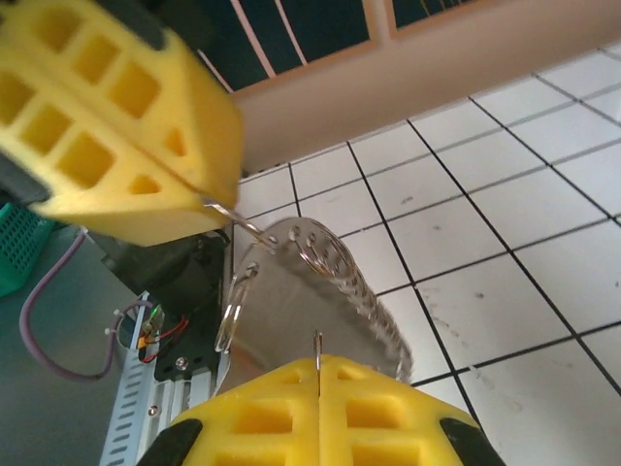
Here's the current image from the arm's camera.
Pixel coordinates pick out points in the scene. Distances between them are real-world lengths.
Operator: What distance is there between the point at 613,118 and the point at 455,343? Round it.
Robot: approximately 36 cm
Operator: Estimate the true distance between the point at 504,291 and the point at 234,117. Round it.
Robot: approximately 33 cm
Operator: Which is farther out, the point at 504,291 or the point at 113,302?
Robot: the point at 113,302
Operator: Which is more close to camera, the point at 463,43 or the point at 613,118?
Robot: the point at 613,118
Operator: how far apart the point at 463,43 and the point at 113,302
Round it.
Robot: approximately 66 cm
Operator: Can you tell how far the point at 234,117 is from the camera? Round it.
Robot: approximately 10 cm
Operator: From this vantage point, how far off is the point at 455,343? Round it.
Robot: approximately 33 cm
